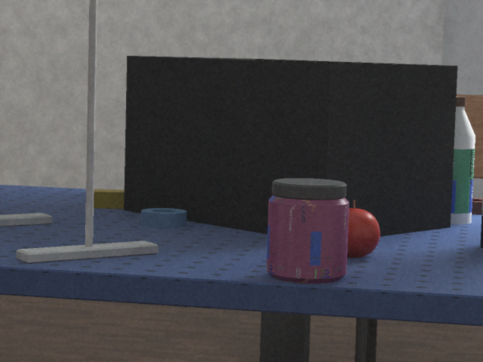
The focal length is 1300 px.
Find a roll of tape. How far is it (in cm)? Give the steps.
Pixel: (164, 218)
Endpoints: (142, 218), (186, 218)
Size in pixels = 186 - 142 = 44 px
Real size: about 5.7 cm
Depth = focal length * real size / size in pixels = 1300 * 5.7 / 44 = 168.4 cm
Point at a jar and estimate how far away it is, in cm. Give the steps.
Pixel: (308, 231)
Endpoints: (305, 283), (309, 179)
Size in pixels = sqrt((309 - 305)^2 + (283 - 179)^2) = 104 px
Real size: about 10.8 cm
Depth = focal length * real size / size in pixels = 1300 * 10.8 / 104 = 135.0 cm
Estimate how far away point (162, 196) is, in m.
1.790
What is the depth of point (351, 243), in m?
1.452
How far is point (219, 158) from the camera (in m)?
1.706
